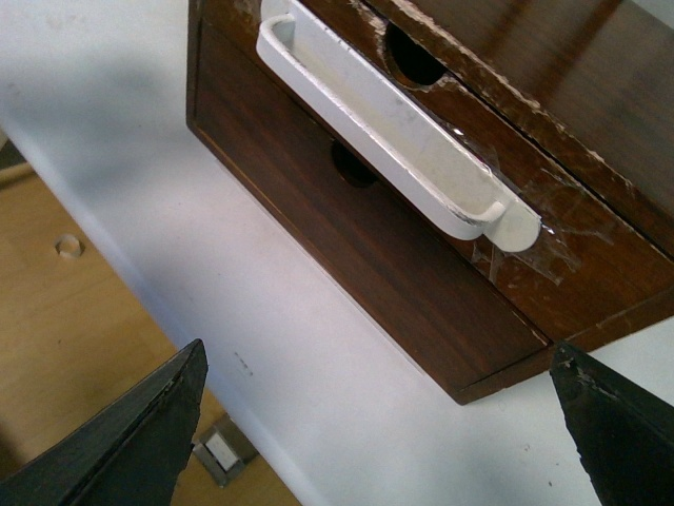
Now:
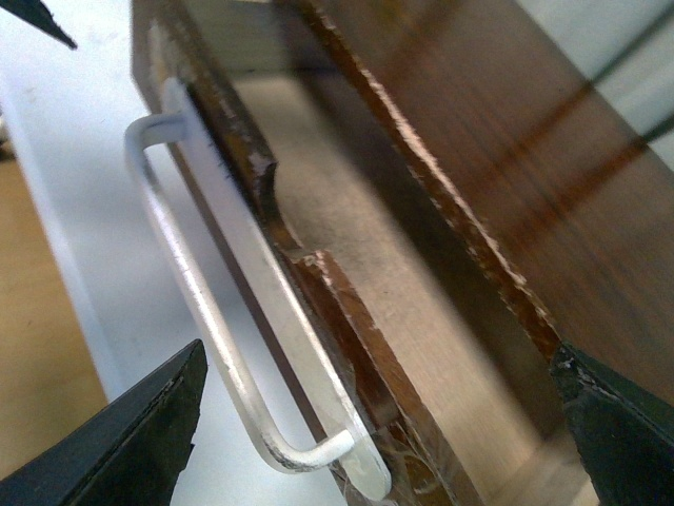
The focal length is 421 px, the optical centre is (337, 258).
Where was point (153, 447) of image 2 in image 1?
on the gripper
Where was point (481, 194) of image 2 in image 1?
[492, 48]
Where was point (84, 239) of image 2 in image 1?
[108, 209]
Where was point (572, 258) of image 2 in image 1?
[586, 94]
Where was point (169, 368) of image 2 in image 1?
on the gripper
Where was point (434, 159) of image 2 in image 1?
[442, 23]
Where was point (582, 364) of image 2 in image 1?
on the gripper
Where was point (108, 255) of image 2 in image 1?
[135, 219]
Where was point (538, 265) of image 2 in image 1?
[559, 100]
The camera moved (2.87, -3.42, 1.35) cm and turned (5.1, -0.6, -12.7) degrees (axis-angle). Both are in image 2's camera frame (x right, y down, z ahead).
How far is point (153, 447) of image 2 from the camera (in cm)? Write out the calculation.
Same point in image 1: it moves with the camera, so can't triangulate
Estimated depth ≈ 7.9 cm
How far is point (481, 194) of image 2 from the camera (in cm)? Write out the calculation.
Same point in image 1: (492, 48)
Lens distortion: small
Without the rotation = (492, 48) rotated by (-5.1, 0.6, 12.7) degrees = (529, 130)
Parallax in y = 130 − 194 = -64 px
Pixels from centre = 130 − 258 = -128 px
Depth = (focal length × move down − pixels from centre × move ahead) / parallax = (421 × (-3.42) − (-128) × 1.35) / (-64) = (-1439.82 − (-172.8)) / (-64) = -1267.02 / (-64) = 19.8 cm
